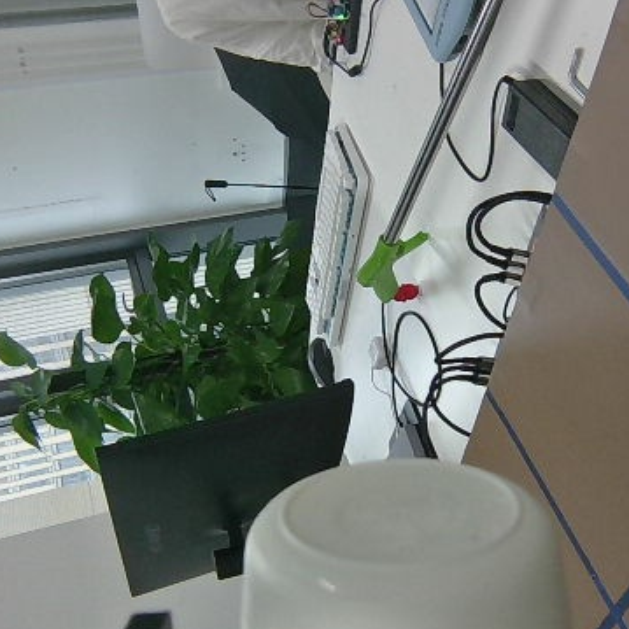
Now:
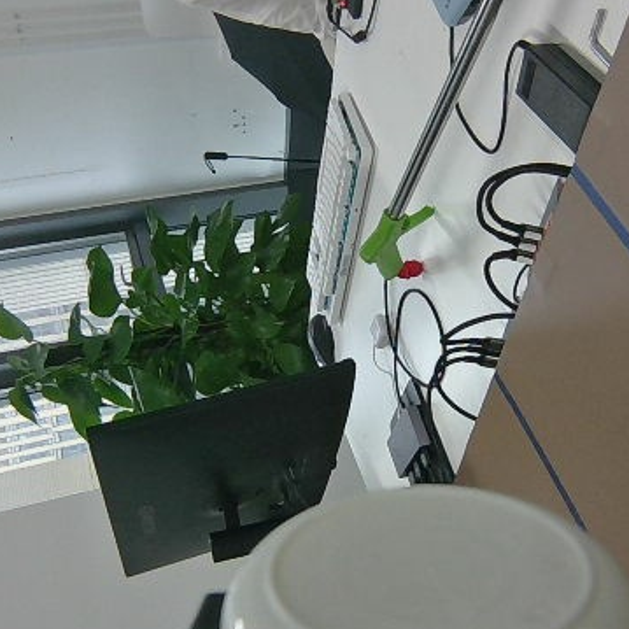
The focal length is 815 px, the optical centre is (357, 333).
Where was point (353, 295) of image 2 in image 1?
[351, 318]
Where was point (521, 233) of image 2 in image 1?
[509, 257]
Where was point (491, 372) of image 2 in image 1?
[483, 389]
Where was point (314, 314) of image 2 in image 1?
[314, 337]
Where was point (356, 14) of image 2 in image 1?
[351, 50]
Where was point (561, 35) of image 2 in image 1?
[543, 72]
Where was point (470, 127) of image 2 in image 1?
[460, 156]
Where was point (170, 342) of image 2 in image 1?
[172, 367]
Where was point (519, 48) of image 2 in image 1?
[504, 83]
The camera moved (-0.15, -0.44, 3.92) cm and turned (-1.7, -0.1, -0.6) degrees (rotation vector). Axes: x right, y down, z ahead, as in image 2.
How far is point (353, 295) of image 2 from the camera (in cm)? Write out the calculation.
Same point in image 1: (351, 318)
Lens distortion: small
Corrected for the turn = (351, 318) rotated by (1.7, 0.1, 0.6) degrees = (353, 294)
Shift in y = 294 − 295 = -1 px, too small to triangulate
Depth by eye ≈ 139.3 cm
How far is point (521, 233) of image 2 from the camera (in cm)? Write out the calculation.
Same point in image 1: (509, 257)
Lens distortion: small
Corrected for the turn = (509, 257) rotated by (1.7, 0.1, 0.6) degrees = (512, 234)
Shift in x = 512 − 521 = -9 px, too small to triangulate
Depth by eye ≈ 72.6 cm
